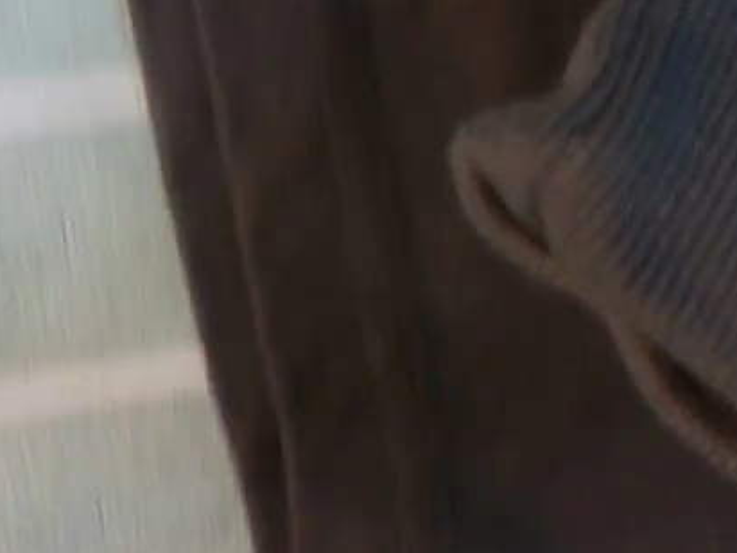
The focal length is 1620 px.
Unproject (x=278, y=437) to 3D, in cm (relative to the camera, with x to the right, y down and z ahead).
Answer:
(-1.2, 2.2, 22.5)

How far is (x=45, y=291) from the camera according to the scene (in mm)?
216

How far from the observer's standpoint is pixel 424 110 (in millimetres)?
214

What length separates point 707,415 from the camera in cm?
13.2

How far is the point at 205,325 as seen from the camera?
22.1cm

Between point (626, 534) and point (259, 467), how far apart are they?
5.3 centimetres

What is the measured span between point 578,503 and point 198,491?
0.053m

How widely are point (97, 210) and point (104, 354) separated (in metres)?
0.019

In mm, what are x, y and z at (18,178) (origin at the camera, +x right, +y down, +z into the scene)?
(-46, -13, 213)

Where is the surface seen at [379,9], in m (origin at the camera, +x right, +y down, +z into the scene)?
(0.001, -0.035, 0.211)

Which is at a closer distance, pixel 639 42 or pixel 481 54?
pixel 639 42

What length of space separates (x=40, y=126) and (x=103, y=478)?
48 millimetres

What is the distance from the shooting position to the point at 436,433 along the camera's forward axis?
22.5 cm

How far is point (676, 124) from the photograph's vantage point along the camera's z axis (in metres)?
0.123

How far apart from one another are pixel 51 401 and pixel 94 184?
3.0 centimetres

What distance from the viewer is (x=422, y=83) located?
0.213 meters

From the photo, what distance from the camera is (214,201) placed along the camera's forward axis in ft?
0.708

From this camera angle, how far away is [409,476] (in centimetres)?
22.6

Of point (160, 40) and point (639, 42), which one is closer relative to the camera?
point (639, 42)

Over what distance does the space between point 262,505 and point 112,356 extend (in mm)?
30
